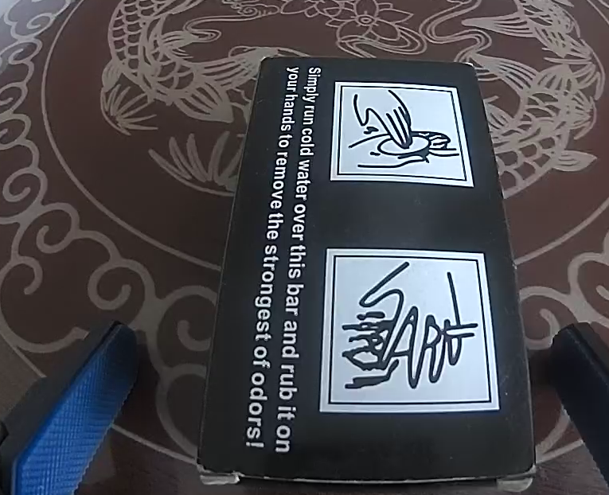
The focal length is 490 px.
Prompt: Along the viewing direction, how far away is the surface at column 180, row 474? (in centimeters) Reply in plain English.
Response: The surface at column 180, row 474 sits 10.8 centimeters from the camera.

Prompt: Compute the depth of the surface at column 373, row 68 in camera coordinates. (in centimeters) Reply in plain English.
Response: Relative to the camera, the surface at column 373, row 68 sits at a depth of 12.7 centimeters.

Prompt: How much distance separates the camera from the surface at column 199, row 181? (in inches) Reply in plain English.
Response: The surface at column 199, row 181 has a depth from the camera of 5.8 inches.

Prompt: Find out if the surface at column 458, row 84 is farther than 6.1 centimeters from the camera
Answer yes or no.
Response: Yes

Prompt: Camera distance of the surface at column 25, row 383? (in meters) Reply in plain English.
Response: The range from the camera to the surface at column 25, row 383 is 0.119 meters.

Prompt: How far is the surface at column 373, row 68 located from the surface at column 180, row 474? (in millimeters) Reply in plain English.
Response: The straight-line distance between the surface at column 373, row 68 and the surface at column 180, row 474 is 117 millimeters.

